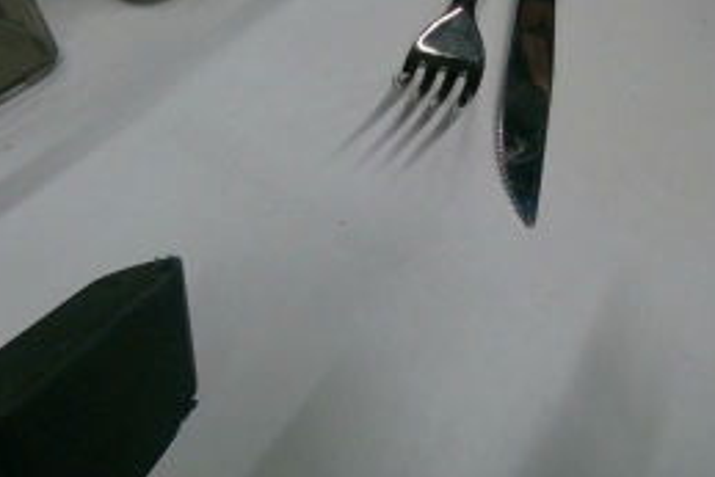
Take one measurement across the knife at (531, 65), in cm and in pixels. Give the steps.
Real size ≈ 1.4 cm
Opposite edges: (508, 63), (551, 68)
Size in the image = √((551 − 508)² + (68 − 63)²) = 43 px
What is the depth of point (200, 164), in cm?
15.3
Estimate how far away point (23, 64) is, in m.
0.160
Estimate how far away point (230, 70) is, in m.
0.175
